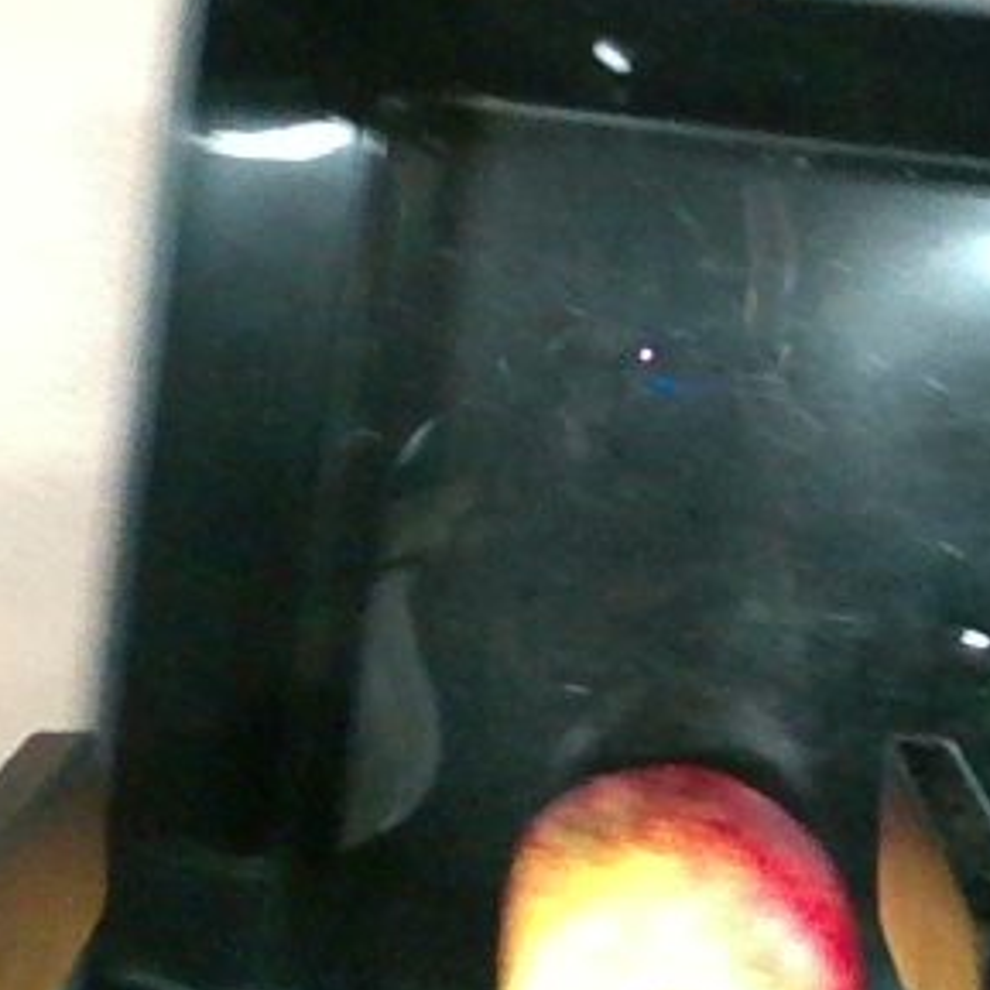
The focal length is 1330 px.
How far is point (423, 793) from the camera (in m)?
0.30
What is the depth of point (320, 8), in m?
0.25
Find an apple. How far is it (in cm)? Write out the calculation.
Location: (676, 954)
Edges: (501, 940), (854, 940)
Apparent span = 854 - 501 = 353 px
Actual span ~ 6.7 cm
Distance = focal length * actual span / apparent span = 1330 * 6.7 / 353 = 25.2 cm
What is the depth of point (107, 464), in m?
0.32
